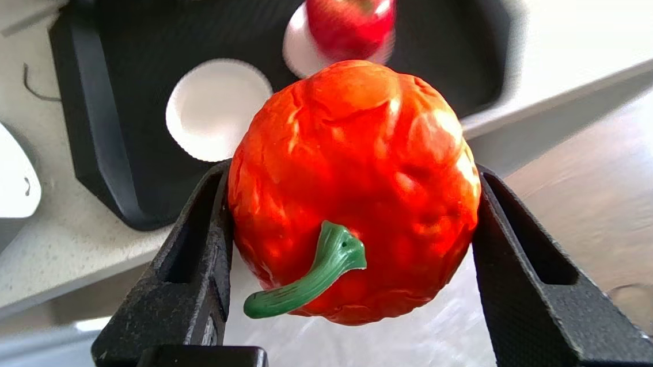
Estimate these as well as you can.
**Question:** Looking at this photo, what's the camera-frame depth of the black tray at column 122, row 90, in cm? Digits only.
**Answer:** 39.2

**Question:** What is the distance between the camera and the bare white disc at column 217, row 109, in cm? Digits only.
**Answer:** 37.0

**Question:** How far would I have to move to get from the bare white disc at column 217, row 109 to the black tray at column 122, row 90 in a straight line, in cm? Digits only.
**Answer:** 11.5

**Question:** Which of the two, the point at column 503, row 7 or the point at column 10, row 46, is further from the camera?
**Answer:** point at column 10, row 46

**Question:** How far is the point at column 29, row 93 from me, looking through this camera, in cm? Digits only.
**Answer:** 39.5

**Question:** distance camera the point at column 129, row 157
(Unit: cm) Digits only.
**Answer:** 37.5

